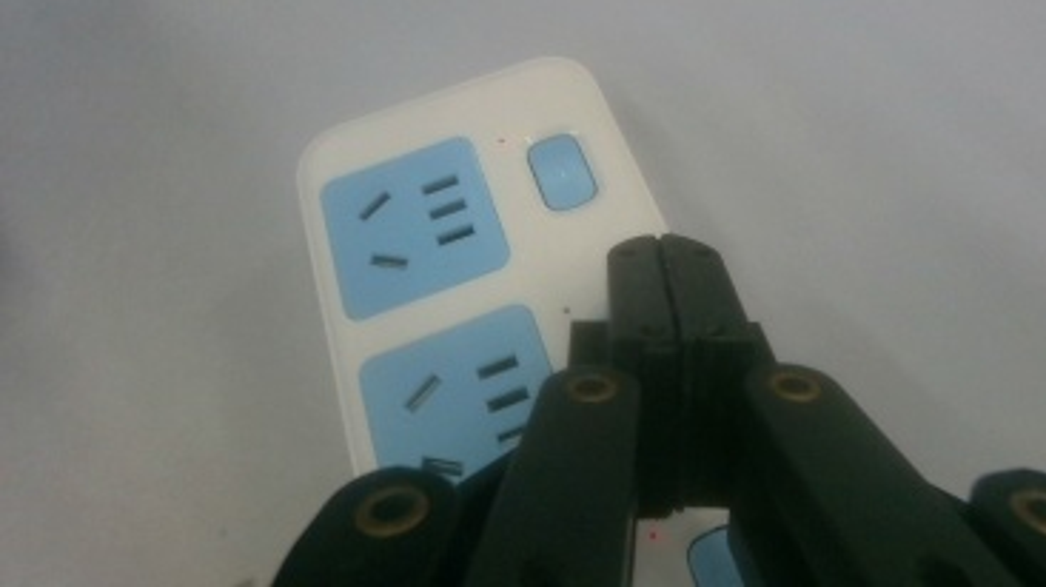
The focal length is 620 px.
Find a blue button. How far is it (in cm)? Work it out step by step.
Position in the image: (560, 172)
Edges: (536, 183), (586, 163)
Apparent size = √((586 − 536)² + (183 − 163)²) = 54 px
Physical size ≈ 1.2 cm
Depth = focal length × physical size / apparent size = 620 × 1.2 / 54 = 13.8 cm
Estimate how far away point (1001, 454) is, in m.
0.13
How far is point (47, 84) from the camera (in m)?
0.18
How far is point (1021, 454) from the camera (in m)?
0.13
